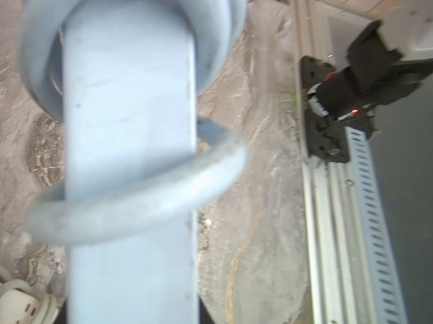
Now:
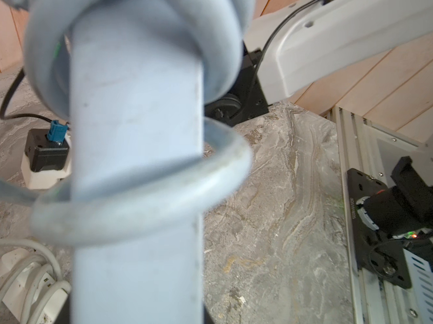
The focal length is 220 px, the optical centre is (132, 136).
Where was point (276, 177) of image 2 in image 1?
[233, 85]
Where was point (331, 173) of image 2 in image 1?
[285, 66]
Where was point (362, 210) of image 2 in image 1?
[314, 98]
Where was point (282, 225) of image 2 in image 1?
[241, 135]
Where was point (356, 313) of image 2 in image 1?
[305, 198]
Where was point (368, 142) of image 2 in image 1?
[319, 22]
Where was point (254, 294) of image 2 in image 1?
[218, 213]
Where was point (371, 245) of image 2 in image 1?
[320, 131]
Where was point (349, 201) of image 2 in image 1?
[302, 92]
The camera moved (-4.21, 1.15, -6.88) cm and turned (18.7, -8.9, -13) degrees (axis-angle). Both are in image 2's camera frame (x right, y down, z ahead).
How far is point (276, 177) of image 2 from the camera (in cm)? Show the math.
Same point in image 1: (233, 85)
Lens distortion: small
Corrected for the turn = (233, 85) rotated by (-18.7, 8.9, 13) degrees = (279, 186)
Disparity in y = 186 - 177 = 9 px, too small to triangulate
Estimated depth ≈ 41.6 cm
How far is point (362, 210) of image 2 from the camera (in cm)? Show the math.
Same point in image 1: (314, 98)
Lens distortion: small, but non-square pixels can throw off triangulation
Estimated depth ≈ 38.3 cm
